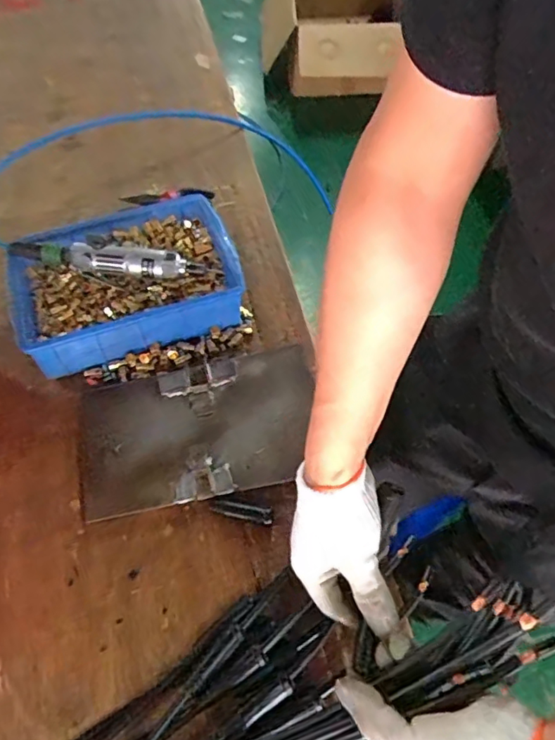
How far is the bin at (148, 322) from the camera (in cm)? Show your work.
Opposite edges: (10, 316), (239, 255)
Physical span ≈ 32.7 cm
Span in the image = √((239 - 10)² + (316 - 255)²) = 237 px
Focal length ≈ 520 px
Depth = focal length × physical span / span in the image = 520 × 32.7 / 237 = 71.7 cm
